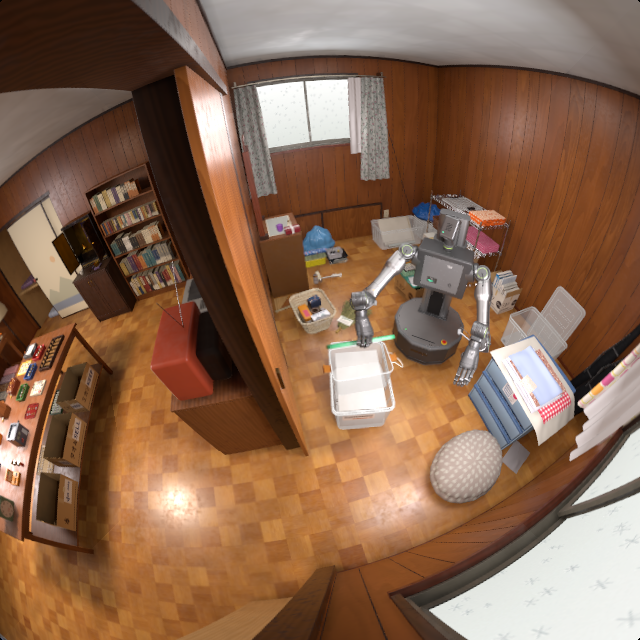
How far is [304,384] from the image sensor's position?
6.768 ft

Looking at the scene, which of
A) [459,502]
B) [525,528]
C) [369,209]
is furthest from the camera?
[369,209]

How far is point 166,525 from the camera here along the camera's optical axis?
4.184 ft

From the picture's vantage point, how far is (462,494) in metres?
1.18

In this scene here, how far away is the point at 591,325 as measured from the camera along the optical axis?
1.46 metres

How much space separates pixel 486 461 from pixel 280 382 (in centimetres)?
129.2

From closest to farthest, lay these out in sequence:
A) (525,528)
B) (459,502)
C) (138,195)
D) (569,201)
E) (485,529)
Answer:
(525,528) < (485,529) < (459,502) < (569,201) < (138,195)

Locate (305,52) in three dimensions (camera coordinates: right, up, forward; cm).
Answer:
(-13.9, 255.7, 169.5)

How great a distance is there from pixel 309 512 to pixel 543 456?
173.2 centimetres

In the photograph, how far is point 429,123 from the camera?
262.2 cm

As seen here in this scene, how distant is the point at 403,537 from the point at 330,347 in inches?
49.51

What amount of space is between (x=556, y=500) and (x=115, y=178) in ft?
13.61

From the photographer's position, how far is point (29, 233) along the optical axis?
79.42 inches

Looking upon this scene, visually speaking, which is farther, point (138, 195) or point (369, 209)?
point (369, 209)

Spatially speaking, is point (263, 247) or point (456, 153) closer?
point (263, 247)

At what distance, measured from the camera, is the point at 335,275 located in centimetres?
296.9

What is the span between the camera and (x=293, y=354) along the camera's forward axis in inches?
89.76

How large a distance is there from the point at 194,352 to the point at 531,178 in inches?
114.84

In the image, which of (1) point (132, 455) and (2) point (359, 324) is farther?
(1) point (132, 455)

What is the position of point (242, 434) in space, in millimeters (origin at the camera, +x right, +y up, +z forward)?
(-467, -689, 1492)

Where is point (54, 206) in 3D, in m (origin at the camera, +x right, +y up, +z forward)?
(-3.312, 1.416, 2.005)

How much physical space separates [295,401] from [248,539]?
1051 mm

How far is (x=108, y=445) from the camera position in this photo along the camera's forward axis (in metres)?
1.68
